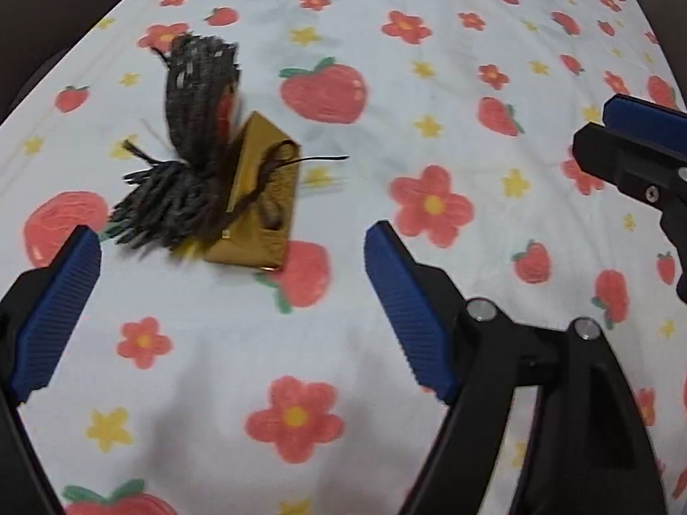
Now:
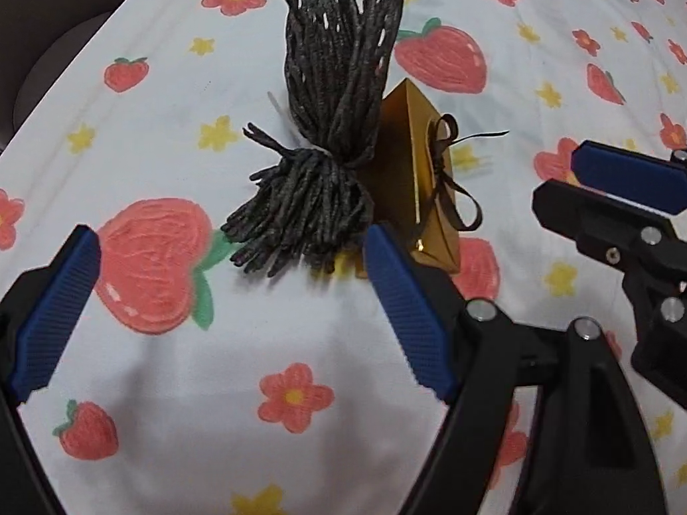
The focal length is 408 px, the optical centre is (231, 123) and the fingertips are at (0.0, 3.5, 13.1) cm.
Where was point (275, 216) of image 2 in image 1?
[135, 206]
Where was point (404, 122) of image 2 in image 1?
[240, 145]
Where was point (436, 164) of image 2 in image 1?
[260, 179]
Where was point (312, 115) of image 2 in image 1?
[179, 137]
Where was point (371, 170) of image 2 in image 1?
[220, 179]
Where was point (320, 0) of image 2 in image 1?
[188, 51]
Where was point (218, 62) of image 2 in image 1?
[138, 92]
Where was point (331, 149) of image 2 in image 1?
[189, 162]
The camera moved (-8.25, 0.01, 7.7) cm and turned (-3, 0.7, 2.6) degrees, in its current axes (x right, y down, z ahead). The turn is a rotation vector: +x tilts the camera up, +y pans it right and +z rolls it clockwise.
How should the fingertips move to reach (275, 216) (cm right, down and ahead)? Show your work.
In image 1: (135, 206)
Lens distortion: small
Corrected for the turn = (135, 206) rotated by (3, -0.7, -2.6) degrees = (134, 189)
Parallax in x = 134 - 275 = -141 px
Pixels from centre = 134 - 231 = -97 px
Depth = (focal length * move right - pixels from centre * move ahead) / parallax = (408 * (-8.25) - (-97) * 7.7) / (-141) = (-3366 - (-746.9)) / (-141) = -2619.1 / (-141) = 18.6 cm
Right of the camera = (x - centre x) * depth / focal length = (275 - 231) * 18.6 / 408 = 2.0 cm
Down from the camera = (y - centre y) * depth / focal length = (216 - 123) * 18.6 / 408 = 4.2 cm
Offset = (right, down, depth) - fingertips = (2.0, 4.2, 18.6) - (0.0, 3.5, 13.1) = (2.0, 0.7, 5.5) cm
Is that point where the fingertips would close? no
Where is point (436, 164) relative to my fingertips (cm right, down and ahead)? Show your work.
In image 1: (260, 179)
Lens distortion: too large to triangulate
Depth: about 17.8 cm
Right of the camera: about 9.9 cm
Down from the camera: about 2.0 cm
Offset = (right, down, depth) - fingertips = (9.9, 2.0, 17.8) - (0.0, 3.5, 13.1) = (9.9, -1.5, 4.7) cm
Is that point where the fingertips would close? no
